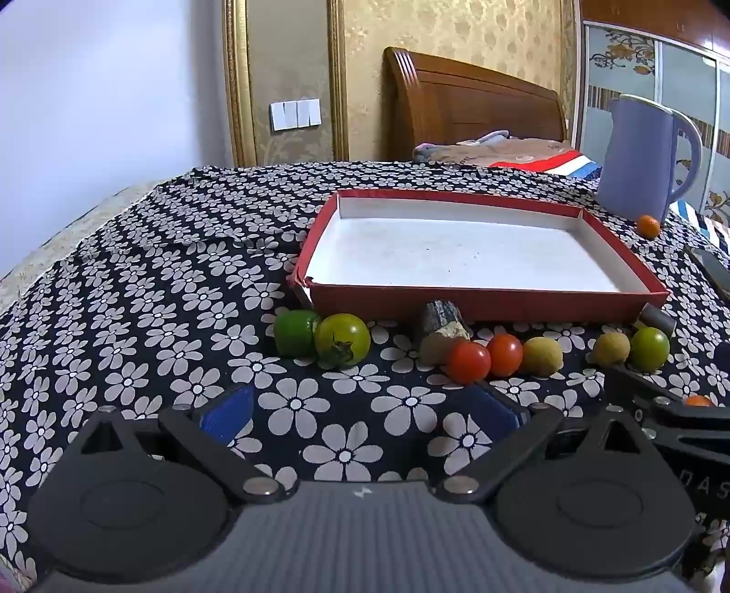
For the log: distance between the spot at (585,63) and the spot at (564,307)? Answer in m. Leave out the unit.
3.754
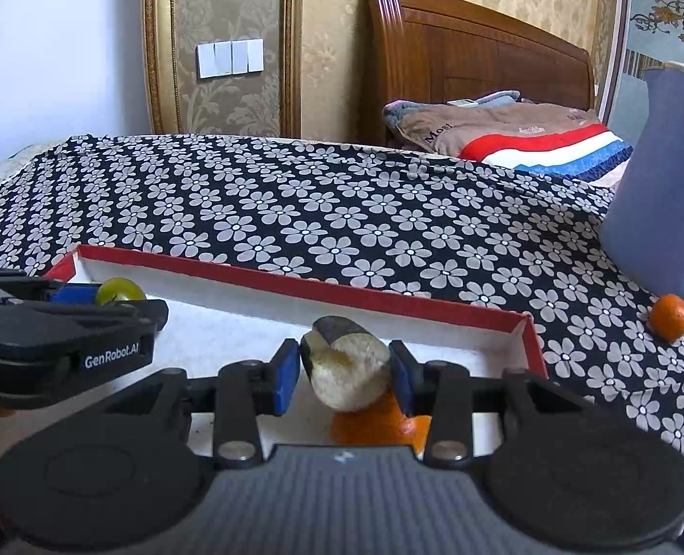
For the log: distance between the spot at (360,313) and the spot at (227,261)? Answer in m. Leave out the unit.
0.128
